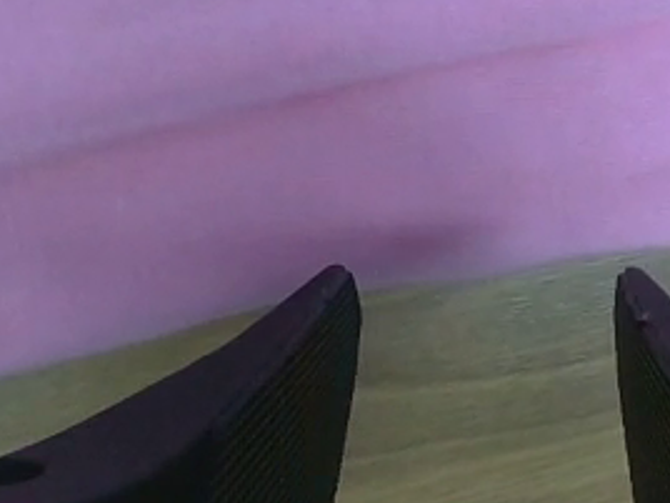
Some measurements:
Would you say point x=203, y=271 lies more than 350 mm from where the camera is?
No
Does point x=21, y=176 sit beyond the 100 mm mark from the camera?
Yes
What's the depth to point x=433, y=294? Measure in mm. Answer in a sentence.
Point x=433, y=294 lies at roughly 187 mm from the camera.
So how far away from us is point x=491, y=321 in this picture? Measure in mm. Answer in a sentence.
From the viewpoint of this photo, point x=491, y=321 is 191 mm away.
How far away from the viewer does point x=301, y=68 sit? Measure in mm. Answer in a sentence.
The picture puts point x=301, y=68 at a depth of 164 mm.
